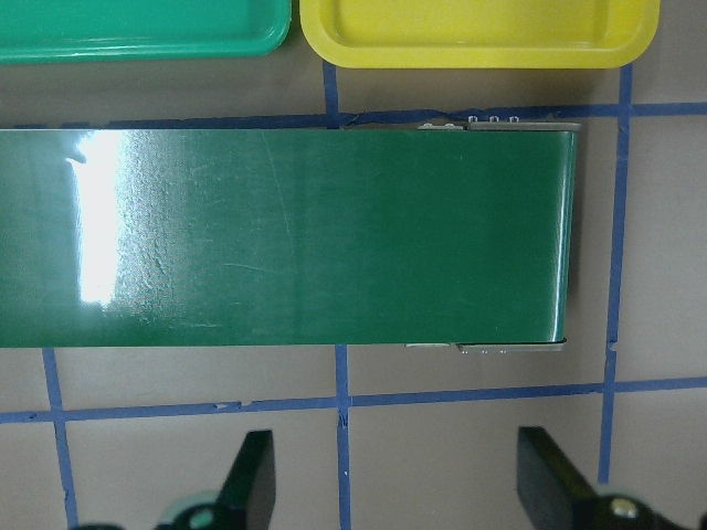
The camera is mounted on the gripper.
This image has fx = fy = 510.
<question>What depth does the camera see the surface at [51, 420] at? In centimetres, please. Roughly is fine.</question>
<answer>44 centimetres.</answer>
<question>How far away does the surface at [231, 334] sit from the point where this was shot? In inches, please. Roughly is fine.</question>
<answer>I'd estimate 14 inches.</answer>
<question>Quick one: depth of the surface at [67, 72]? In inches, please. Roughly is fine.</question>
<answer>That's 15 inches.</answer>
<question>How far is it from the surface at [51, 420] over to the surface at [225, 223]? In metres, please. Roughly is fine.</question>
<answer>I'd say 0.26 metres.</answer>
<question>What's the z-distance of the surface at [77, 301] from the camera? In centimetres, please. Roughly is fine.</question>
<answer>Approximately 36 centimetres.</answer>
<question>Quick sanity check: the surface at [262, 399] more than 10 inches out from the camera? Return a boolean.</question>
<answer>True</answer>
